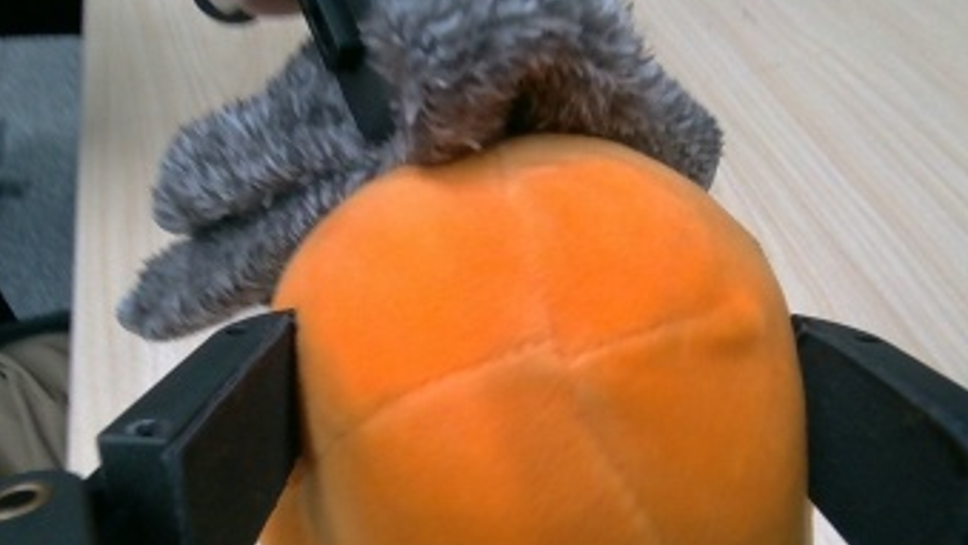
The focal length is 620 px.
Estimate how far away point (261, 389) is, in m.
0.079
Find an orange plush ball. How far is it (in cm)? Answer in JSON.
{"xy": [546, 492], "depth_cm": 7.0}
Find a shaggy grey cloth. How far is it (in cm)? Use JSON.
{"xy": [503, 44], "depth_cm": 10.0}
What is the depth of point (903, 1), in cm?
34.9
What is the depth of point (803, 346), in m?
0.090
